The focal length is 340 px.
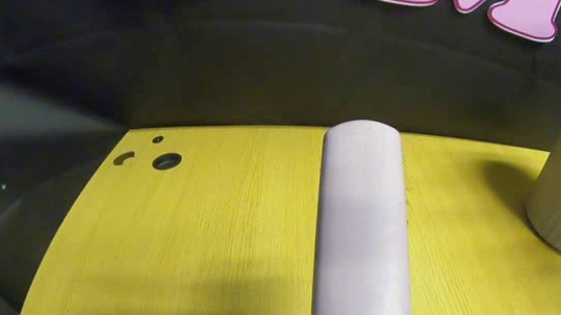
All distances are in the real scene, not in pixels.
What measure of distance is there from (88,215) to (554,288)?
692mm

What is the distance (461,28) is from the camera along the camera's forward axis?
0.476m

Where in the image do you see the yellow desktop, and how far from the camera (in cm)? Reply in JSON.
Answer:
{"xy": [199, 267], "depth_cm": 36.6}

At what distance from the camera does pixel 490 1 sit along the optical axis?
0.427m

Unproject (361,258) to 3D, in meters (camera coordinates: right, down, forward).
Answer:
(0.028, 0.040, 0.109)

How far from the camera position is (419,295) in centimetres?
31.4

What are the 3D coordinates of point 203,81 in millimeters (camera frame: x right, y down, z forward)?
(-144, -160, 587)

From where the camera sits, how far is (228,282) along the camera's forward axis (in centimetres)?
34.6

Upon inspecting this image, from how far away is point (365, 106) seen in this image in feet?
2.011

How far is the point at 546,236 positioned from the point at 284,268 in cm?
40.4

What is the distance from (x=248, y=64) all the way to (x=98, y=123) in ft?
1.095

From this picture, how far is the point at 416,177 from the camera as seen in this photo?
0.522m

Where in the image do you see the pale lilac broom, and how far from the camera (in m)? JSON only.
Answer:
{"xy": [361, 258], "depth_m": 0.109}

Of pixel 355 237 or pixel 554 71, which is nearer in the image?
pixel 355 237

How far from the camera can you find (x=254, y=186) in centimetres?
50.3

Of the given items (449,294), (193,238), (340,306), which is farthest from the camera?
(193,238)

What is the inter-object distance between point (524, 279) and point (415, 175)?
0.875 ft

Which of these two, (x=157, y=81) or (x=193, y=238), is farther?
(x=157, y=81)

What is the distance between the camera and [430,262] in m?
0.358
